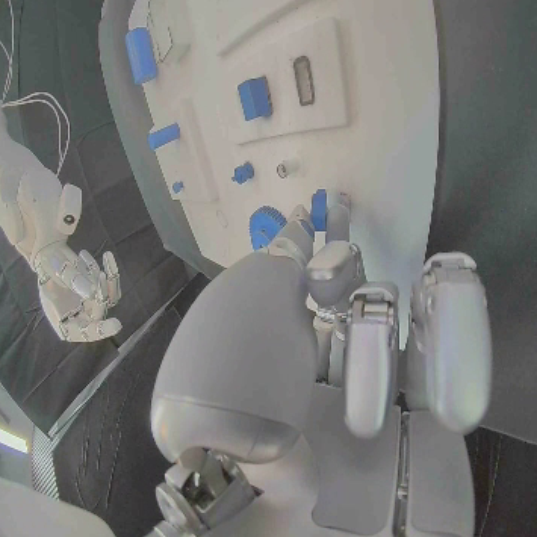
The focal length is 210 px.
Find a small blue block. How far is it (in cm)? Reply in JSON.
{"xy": [254, 94], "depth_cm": 11.9}
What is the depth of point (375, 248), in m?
0.15
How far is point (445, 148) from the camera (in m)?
0.09
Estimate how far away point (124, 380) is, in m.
0.78
